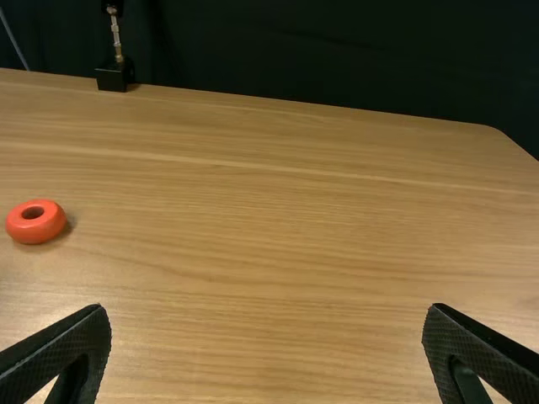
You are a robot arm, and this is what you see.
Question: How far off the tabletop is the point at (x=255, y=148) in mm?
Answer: 0 mm

